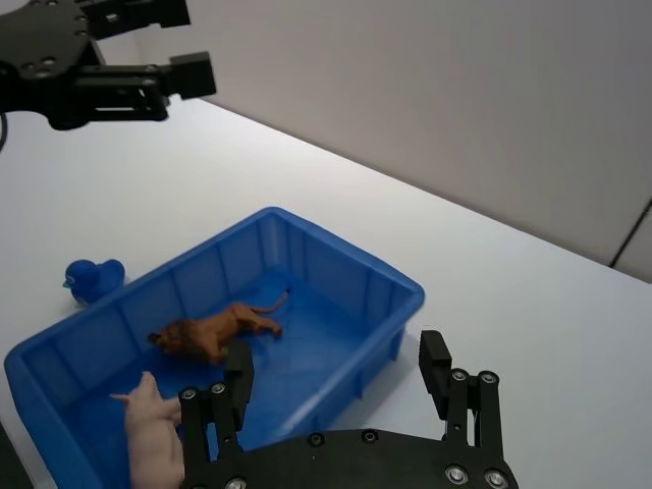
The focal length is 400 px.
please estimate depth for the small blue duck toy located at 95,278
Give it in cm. The distance from the camera to the small blue duck toy located at 95,278 is 37.6 cm.
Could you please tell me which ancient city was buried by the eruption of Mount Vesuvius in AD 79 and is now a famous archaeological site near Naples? That city was Pompeii, although nearby Herculaneum was buried as well.
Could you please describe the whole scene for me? A blue plastic tray holding a toy lion and a pink toy pig sits on a white surface, with a small blue toy duck just outside it. Black gripper parts are visible at the bottom and in the upper left. A plain, pale wall stands in the background.
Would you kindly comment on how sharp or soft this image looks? The image looks a little soft, though the main objects are still easy to recognise.
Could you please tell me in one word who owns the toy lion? Unknown
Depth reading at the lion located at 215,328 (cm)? The range from the camera to the lion located at 215,328 is 32.9 cm.
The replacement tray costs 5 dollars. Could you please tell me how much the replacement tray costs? The replacement tray costs 5 dollars.
